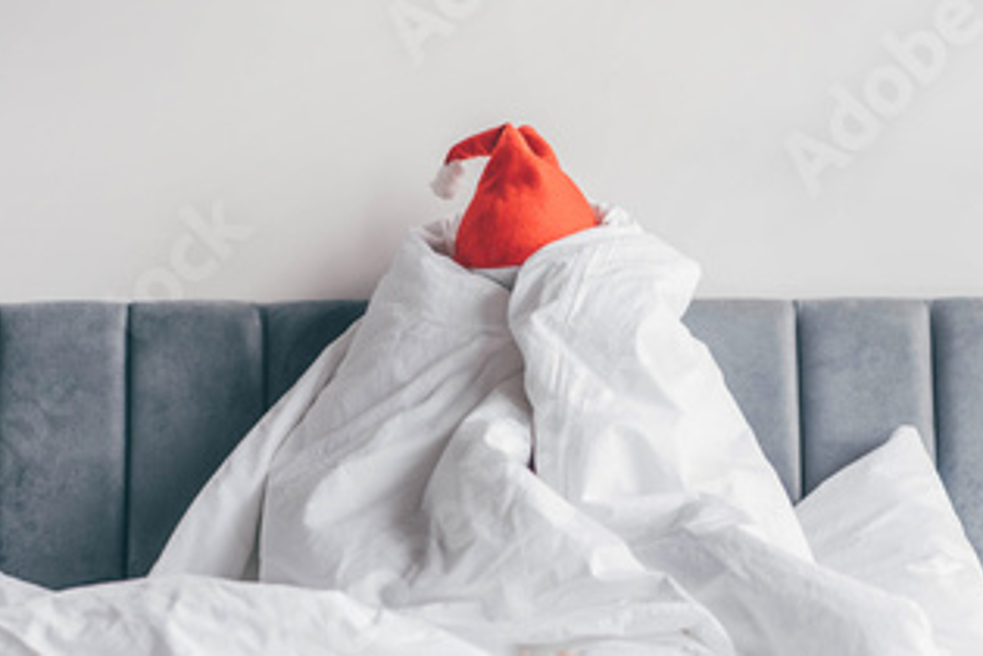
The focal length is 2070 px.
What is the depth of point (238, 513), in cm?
304.8
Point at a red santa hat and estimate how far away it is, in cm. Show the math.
Location: (513, 198)
Opposite edges: (479, 135), (538, 248)
Apparent span = sqrt((538 - 479)**2 + (248 - 135)**2) = 127 px
True span ~ 19.0 cm
Distance from the camera = focal length * true span / apparent span = 2070 * 19.0 / 127 = 309.7 cm
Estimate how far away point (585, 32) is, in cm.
339.3
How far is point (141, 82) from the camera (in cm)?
332.9
